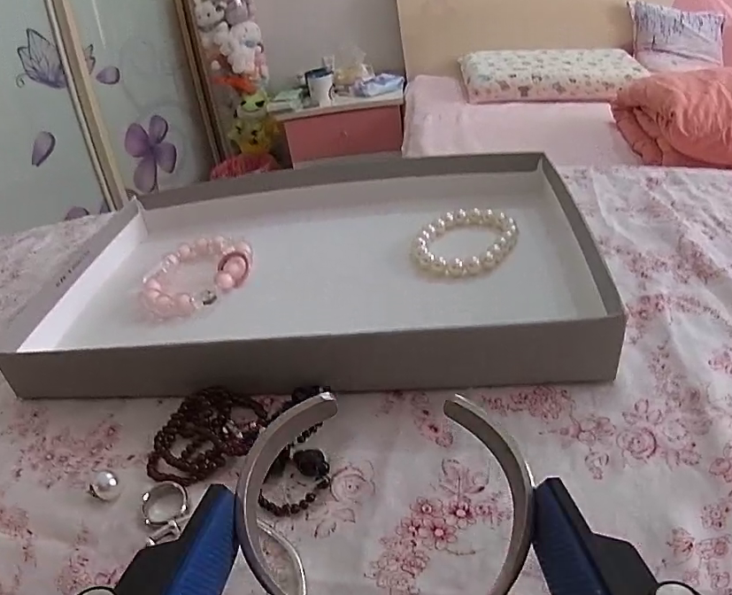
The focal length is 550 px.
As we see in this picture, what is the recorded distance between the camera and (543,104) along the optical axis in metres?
1.617

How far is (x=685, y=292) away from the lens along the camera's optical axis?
10.45 inches

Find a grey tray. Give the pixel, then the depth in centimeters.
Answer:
(300, 373), 23.2 centimeters

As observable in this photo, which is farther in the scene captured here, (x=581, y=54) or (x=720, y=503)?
(x=581, y=54)

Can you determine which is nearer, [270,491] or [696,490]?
[696,490]

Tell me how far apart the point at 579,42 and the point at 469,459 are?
7.111 ft

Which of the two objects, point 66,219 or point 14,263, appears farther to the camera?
point 66,219

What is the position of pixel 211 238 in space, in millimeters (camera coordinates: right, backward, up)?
(-116, -398, 45)

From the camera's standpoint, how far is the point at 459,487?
0.619ft

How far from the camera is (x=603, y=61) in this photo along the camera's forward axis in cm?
169.9

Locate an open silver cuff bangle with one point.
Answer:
[389,530]

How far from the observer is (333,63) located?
2112 millimetres

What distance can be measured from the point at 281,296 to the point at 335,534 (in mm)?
164

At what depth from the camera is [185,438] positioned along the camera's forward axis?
0.229 metres

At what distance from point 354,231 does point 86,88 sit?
4.784 feet

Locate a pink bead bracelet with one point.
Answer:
(198, 278)

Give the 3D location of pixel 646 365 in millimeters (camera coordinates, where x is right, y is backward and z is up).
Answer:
(127, -223, -29)

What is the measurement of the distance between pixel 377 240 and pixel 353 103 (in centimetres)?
167.6

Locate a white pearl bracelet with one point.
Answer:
(466,244)

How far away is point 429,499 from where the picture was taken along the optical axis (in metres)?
0.186

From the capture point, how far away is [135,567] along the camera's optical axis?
0.264 ft
